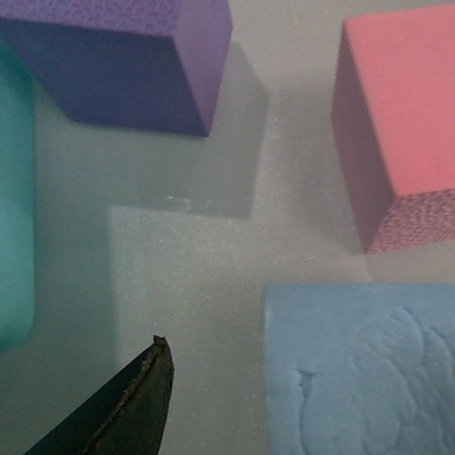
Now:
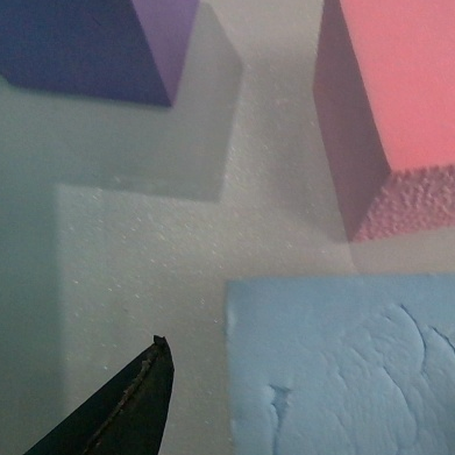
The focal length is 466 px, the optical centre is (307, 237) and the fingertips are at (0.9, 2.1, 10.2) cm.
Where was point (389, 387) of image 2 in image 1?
[394, 375]
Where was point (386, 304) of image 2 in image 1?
[394, 307]
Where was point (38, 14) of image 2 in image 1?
[100, 65]
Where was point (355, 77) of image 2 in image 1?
[365, 116]
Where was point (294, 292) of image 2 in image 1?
[316, 296]
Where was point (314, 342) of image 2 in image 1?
[334, 337]
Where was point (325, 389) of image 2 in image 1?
[342, 374]
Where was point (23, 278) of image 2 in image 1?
[84, 288]
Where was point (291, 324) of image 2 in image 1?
[314, 321]
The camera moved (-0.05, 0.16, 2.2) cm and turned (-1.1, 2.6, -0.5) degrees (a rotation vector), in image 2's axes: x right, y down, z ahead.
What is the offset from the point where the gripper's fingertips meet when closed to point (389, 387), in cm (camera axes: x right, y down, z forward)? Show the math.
Match in image 1: (394, 375)
Lens distortion: small
Corrected for the turn = (394, 375) rotated by (1.1, -2.6, 0.5) degrees = (371, 365)
Disparity in y = 365 - 387 = -22 px
Pixels from centre = 365 - 237 = 128 px
Depth = (focal length × move down - pixels from centre × move ahead) / disparity = (466 × 0.16 - 128 × 2.2) / (-22) = (74.56 - 281.6) / (-22) = -207.04 / (-22) = 9.4 cm
Right of the camera = (x - centre x) × depth / focal length = (389 - 307) × 9.4 / 466 = 1.7 cm
Down from the camera = (y - centre y) × depth / focal length = (387 - 237) × 9.4 / 466 = 3.0 cm
Offset = (right, down, depth) - fingertips = (1.7, 3.0, 9.4) - (0.9, 2.1, 10.2) = (0.8, 0.9, -0.8) cm
Between the fingers? yes
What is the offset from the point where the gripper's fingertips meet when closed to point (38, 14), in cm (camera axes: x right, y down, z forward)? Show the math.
Match in image 1: (100, 65)
Lens distortion: small
Corrected for the turn = (100, 65) rotated by (1.1, -2.6, 0.5) degrees = (74, 49)
Disparity in x = 74 - 38 = 36 px
Pixels from centre = 74 - 307 = -233 px
Depth = (focal length × move right - pixels from centre × move ahead) / disparity = (466 × (-0.05) - (-233) × 2.2) / 36 = (-23.3 - (-512.6)) / 36 = 489.3 / 36 = 13.6 cm
Right of the camera = (x - centre x) × depth / focal length = (38 - 307) × 13.6 / 466 = -7.9 cm
Down from the camera = (y - centre y) × depth / focal length = (14 - 237) × 13.6 / 466 = -6.5 cm
Offset = (right, down, depth) - fingertips = (-7.9, -6.5, 13.6) - (0.9, 2.1, 10.2) = (-8.8, -8.6, 3.4) cm
Between the fingers? no
